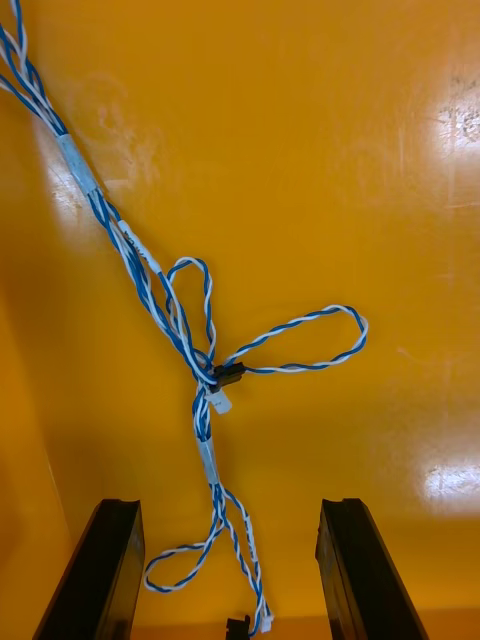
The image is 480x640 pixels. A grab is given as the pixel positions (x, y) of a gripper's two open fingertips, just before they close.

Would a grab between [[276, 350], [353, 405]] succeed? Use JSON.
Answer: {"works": false, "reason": "slips"}

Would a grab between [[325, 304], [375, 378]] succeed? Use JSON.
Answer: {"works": true}

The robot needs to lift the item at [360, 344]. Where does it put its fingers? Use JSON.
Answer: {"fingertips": [[336, 315], [364, 368]]}

